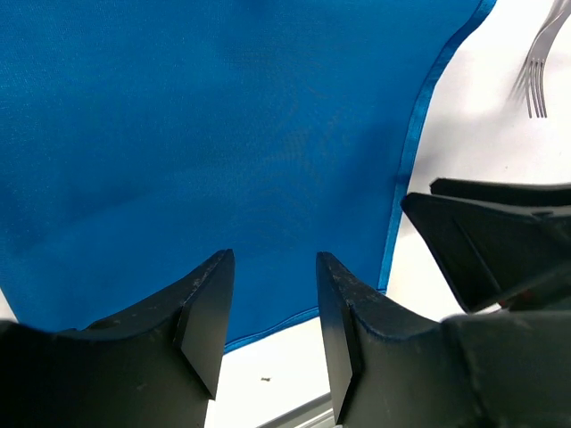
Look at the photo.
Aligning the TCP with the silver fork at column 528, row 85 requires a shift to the right.
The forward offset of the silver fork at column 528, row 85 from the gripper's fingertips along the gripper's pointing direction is 0.177 m.
